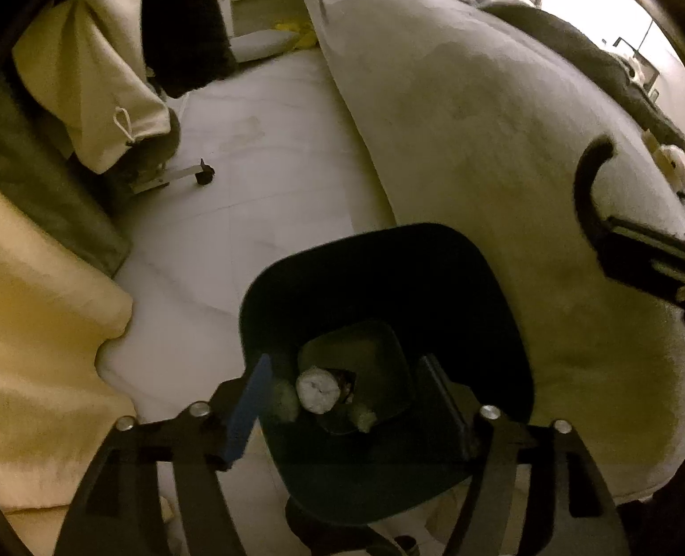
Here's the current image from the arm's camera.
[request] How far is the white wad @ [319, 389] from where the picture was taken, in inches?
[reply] 14.6 inches
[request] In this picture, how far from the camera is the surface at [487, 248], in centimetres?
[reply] 23.8 centimetres
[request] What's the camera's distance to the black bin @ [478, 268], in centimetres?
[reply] 22.5 centimetres
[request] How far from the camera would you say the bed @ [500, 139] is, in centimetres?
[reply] 19.7 centimetres
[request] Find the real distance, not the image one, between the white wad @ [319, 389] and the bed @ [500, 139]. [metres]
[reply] 0.383 metres
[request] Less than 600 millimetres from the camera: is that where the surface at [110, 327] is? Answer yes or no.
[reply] yes
